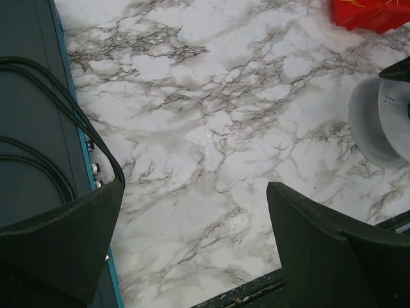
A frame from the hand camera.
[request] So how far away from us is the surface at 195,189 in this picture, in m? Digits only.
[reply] 0.381
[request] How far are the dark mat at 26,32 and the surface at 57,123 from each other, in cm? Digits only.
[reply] 11.4
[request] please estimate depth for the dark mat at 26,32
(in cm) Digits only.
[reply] 29.1
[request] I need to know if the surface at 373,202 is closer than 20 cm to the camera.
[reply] nope
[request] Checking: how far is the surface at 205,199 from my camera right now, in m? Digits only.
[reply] 0.385
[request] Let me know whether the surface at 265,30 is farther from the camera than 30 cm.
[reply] yep
